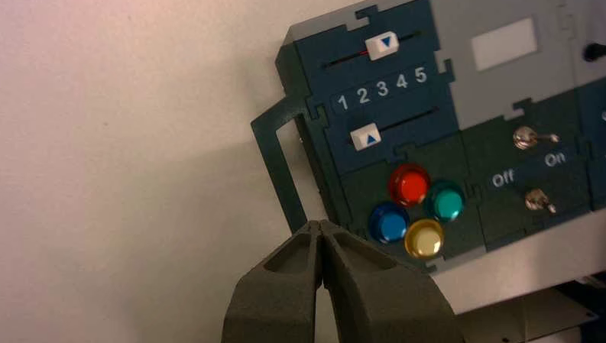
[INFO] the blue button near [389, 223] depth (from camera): 0.249 m.
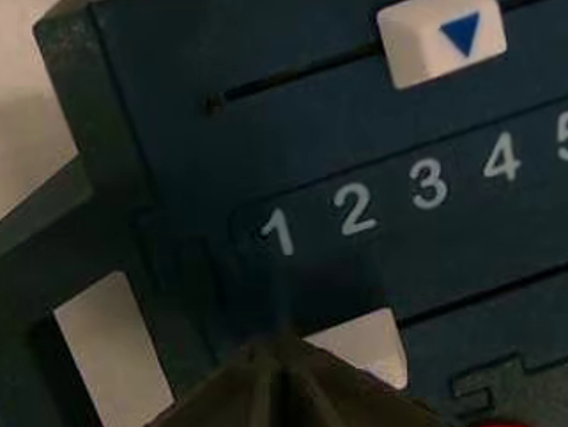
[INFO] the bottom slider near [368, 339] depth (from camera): 0.148 m.
